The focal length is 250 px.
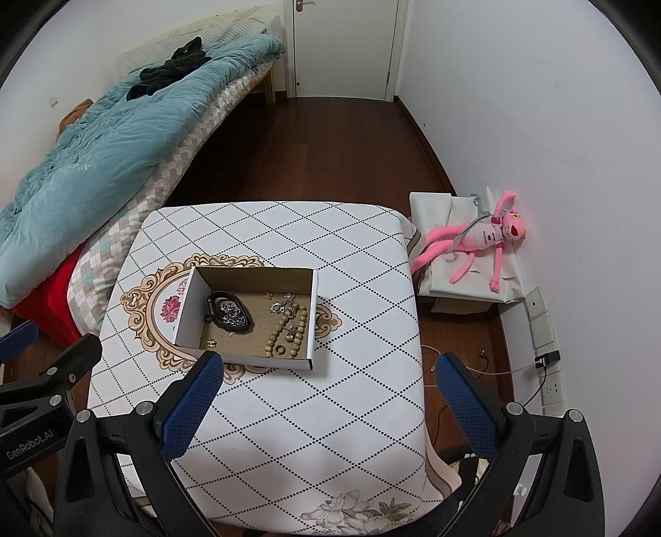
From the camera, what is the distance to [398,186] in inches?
45.78

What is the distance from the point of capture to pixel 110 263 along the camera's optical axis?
400mm

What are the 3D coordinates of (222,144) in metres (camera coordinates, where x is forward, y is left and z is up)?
(1.338, 0.669, 0.852)

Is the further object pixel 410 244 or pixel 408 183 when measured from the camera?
pixel 408 183

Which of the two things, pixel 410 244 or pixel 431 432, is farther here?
pixel 431 432

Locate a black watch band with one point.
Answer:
(229,316)

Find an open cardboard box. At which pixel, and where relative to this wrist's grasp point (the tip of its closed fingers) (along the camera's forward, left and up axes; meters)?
(186, 305), offset (0.166, 0.188, 0.003)

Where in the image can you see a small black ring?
(280, 349)

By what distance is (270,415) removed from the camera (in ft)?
0.953

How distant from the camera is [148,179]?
20.12 inches

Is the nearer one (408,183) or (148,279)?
(148,279)

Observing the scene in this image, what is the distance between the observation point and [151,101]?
0.728 metres

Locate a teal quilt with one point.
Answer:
[83, 144]

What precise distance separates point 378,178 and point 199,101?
2.940 feet

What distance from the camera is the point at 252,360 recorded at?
288 millimetres

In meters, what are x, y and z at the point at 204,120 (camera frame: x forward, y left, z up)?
(0.715, 0.454, 0.585)

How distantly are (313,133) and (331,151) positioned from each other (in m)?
0.257

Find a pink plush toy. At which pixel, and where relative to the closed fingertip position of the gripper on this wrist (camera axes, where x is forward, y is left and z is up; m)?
(483, 239), offset (0.547, -0.476, 0.162)

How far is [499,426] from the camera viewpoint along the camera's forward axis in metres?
0.054

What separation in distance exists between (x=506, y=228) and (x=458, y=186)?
1.637 ft

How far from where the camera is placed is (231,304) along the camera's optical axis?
35.5 centimetres

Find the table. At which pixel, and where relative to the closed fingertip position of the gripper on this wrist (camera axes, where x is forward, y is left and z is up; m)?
(330, 413), offset (0.166, -0.001, -0.134)

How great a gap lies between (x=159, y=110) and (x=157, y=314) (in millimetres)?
619
